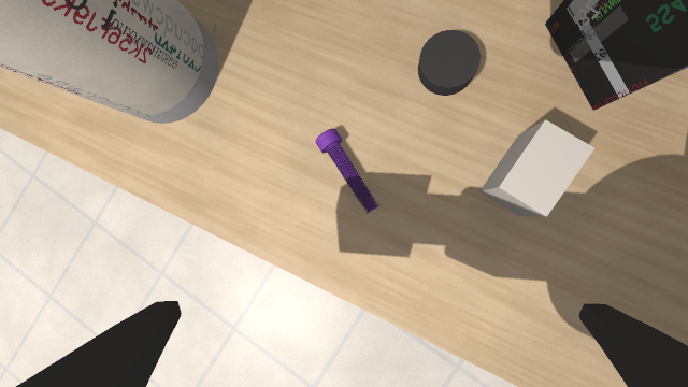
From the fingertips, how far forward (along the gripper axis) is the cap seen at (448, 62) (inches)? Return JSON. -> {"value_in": 4.1}
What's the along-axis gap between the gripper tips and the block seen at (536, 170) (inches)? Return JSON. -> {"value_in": 2.3}
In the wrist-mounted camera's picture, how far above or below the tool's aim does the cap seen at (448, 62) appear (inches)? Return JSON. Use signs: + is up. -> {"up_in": 1.9}
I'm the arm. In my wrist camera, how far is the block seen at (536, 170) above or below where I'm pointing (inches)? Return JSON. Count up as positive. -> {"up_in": 0.5}
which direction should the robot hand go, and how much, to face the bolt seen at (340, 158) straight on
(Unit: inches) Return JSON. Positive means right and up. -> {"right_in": -0.4, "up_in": 0.3}
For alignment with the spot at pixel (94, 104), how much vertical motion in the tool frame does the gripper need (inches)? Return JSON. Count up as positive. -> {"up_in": 0.9}
